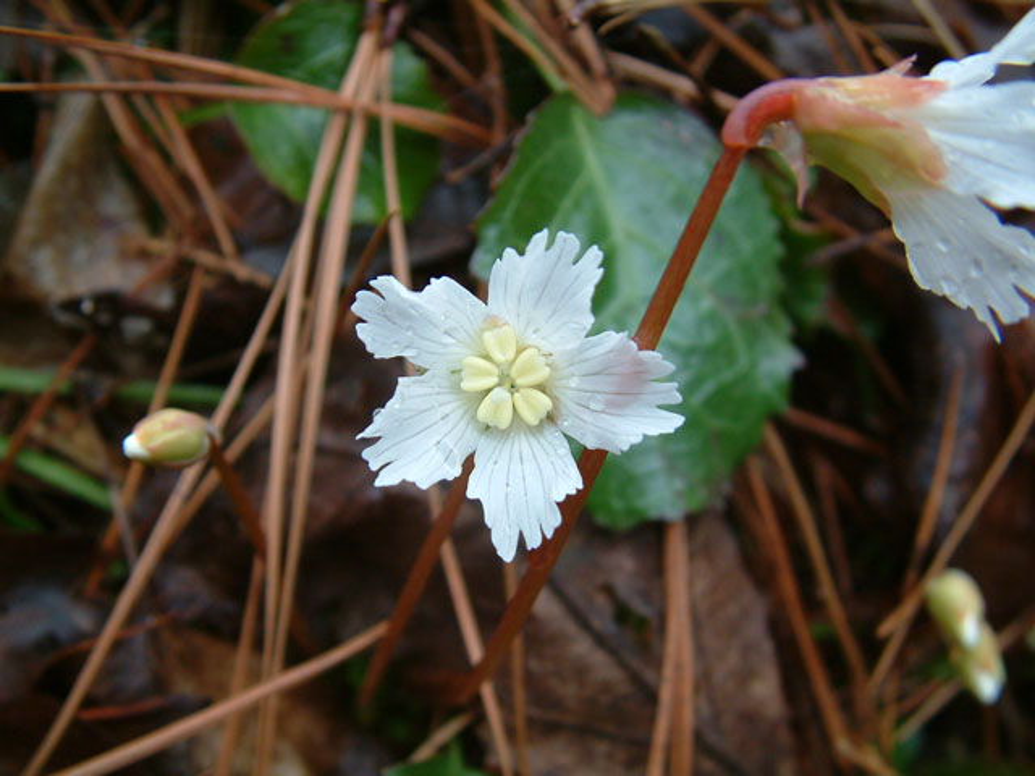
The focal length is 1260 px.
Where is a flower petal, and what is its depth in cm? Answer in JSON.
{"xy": [523, 484], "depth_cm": 8.8}
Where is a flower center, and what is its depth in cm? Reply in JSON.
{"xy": [506, 380], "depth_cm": 9.1}
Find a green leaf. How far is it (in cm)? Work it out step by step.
Position in the image: (636, 240)
Edge pixels: (571, 97), (726, 479)
Size in pixels = √((726 − 571)² + (479 − 97)²) = 412 px
Physical size ≈ 4.3 cm
Depth = focal length × physical size ÷ size in pixels = 1260 × 4.3 ÷ 412 = 13.2 cm
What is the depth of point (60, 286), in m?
0.14
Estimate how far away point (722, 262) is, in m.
0.13
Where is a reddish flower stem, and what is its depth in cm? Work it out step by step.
Position in the image: (595, 458)
Edge pixels: (464, 700), (736, 147)
Size in pixels = √((736 − 464)² + (700 − 147)²) = 616 px
Physical size ≈ 4.5 cm
Depth = focal length × physical size ÷ size in pixels = 1260 × 4.5 ÷ 616 = 9.2 cm
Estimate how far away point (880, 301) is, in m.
0.16
